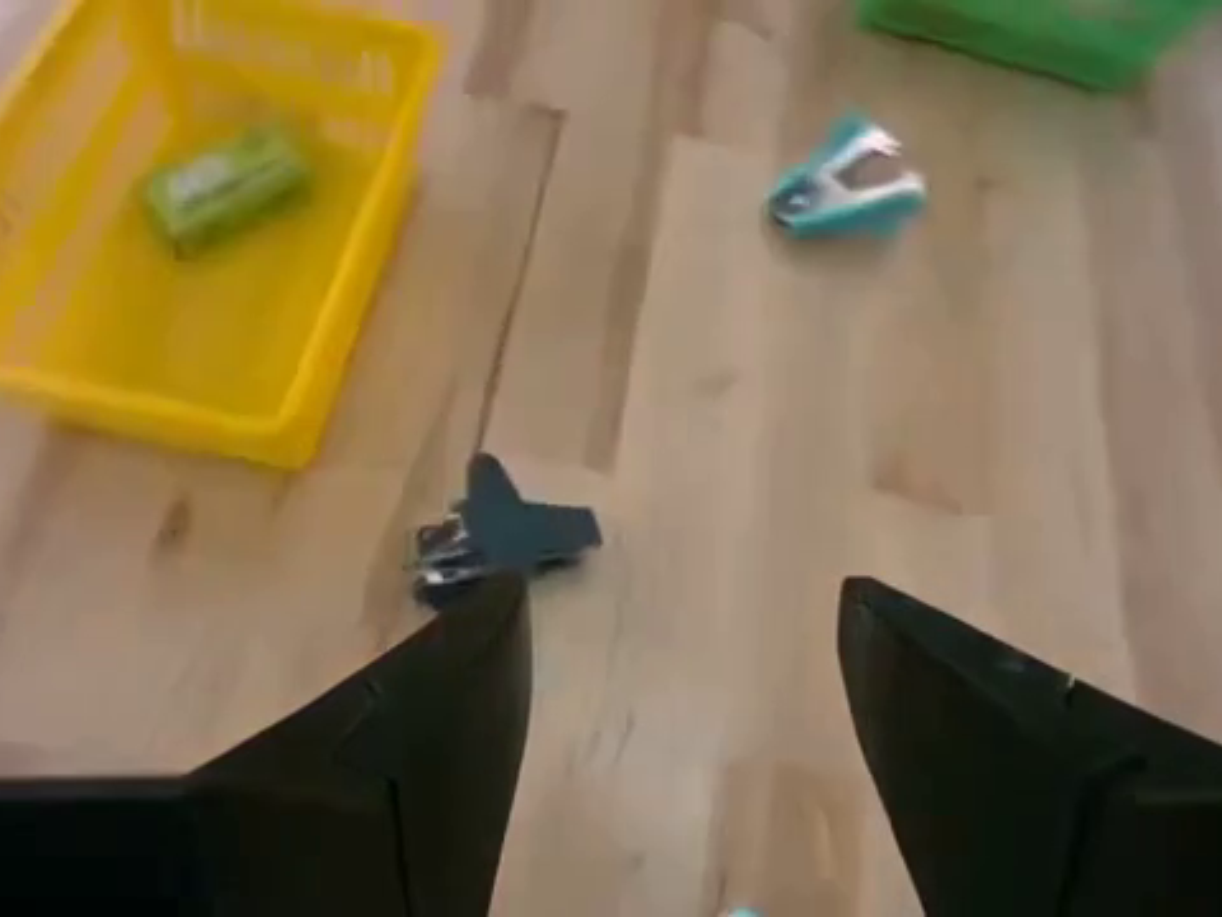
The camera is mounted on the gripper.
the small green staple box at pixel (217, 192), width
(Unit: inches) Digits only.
1.1
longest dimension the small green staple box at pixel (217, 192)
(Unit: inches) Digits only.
2.2
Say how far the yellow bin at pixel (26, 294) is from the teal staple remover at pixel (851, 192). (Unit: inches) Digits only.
11.3
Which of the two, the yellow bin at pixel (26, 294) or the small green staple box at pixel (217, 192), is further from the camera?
small green staple box
